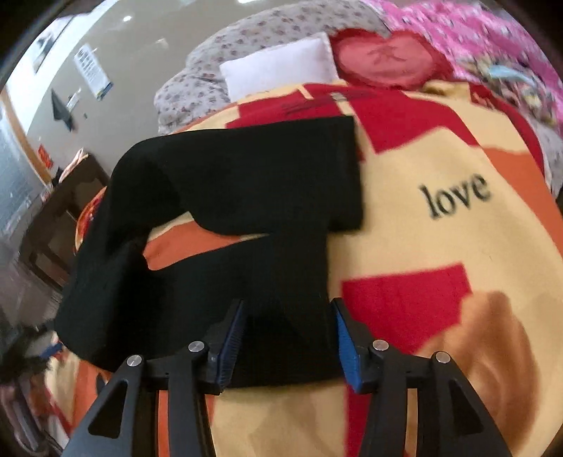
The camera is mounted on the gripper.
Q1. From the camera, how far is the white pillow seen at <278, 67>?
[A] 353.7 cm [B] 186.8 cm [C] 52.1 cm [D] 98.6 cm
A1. [C] 52.1 cm

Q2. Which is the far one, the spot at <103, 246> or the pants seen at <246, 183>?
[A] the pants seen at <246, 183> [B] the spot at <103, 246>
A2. [B] the spot at <103, 246>

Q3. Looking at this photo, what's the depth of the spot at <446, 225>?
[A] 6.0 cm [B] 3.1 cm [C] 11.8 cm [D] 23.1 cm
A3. [C] 11.8 cm

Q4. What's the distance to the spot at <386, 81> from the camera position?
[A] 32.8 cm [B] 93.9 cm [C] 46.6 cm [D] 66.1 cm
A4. [C] 46.6 cm

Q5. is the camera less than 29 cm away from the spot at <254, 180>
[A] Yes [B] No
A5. [A] Yes

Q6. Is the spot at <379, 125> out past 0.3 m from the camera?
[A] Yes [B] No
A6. [B] No

